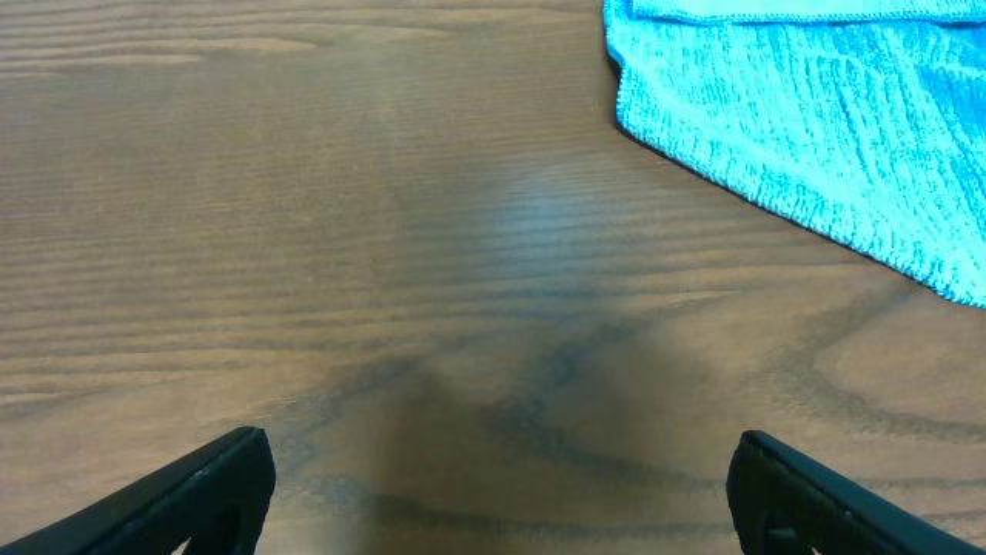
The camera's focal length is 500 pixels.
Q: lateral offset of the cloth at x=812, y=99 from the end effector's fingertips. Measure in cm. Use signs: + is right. 16.5
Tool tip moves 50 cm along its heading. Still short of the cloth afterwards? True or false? False.
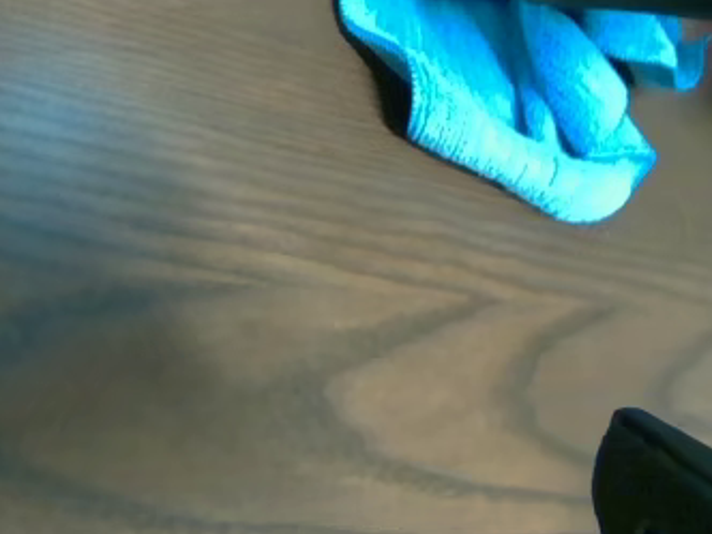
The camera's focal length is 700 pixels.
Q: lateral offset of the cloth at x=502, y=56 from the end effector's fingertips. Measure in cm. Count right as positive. 11.7
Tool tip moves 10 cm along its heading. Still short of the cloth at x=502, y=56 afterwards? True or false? True.
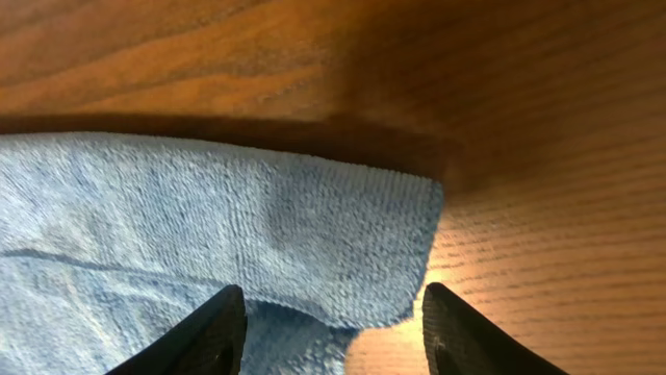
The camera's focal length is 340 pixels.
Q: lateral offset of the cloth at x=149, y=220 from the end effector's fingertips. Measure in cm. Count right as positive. -6.8
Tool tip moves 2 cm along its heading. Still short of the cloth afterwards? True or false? True.
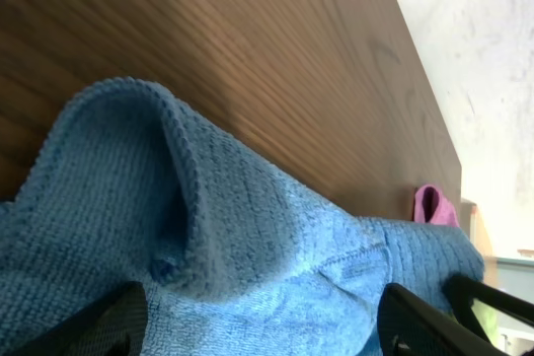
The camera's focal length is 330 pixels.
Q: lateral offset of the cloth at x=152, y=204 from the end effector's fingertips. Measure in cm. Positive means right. -3.3
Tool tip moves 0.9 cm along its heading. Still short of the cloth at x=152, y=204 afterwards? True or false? True.
